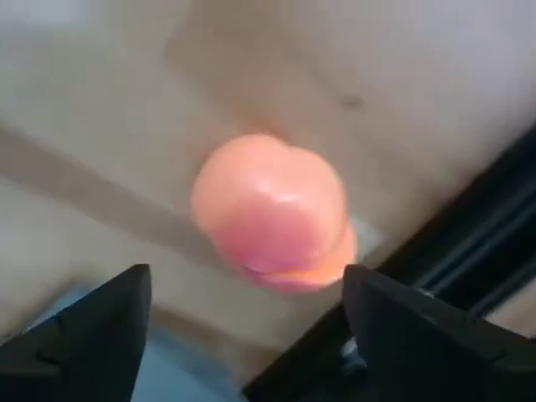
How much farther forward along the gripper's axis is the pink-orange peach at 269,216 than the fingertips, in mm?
~28 millimetres.
